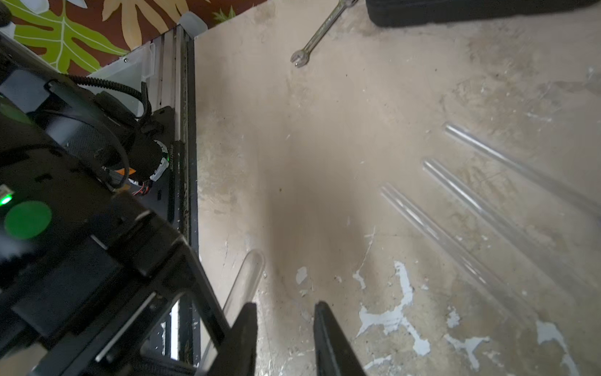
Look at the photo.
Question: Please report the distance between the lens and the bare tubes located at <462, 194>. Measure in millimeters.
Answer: 254 millimeters from the camera.

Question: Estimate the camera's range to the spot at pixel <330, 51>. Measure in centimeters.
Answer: About 35.6 centimeters.

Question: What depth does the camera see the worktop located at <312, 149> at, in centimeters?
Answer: The worktop located at <312, 149> sits about 31.2 centimeters away.

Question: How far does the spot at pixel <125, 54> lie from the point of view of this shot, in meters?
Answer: Around 0.501 meters.

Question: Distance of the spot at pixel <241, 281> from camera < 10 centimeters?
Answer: Nope.

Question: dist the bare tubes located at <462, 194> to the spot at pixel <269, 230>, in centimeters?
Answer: Roughly 20.6 centimeters in a straight line.

